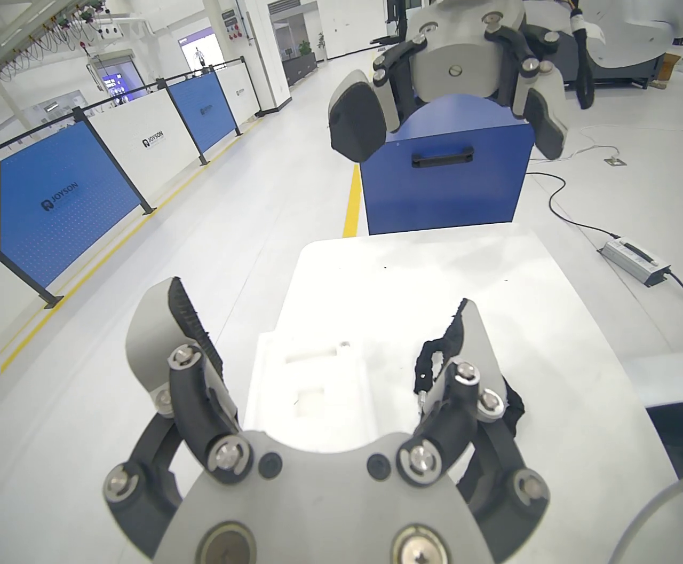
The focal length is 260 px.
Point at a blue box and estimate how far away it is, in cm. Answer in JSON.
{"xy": [423, 181], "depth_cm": 67.0}
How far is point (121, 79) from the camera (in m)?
4.71
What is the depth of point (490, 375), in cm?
8.2
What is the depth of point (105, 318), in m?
1.76
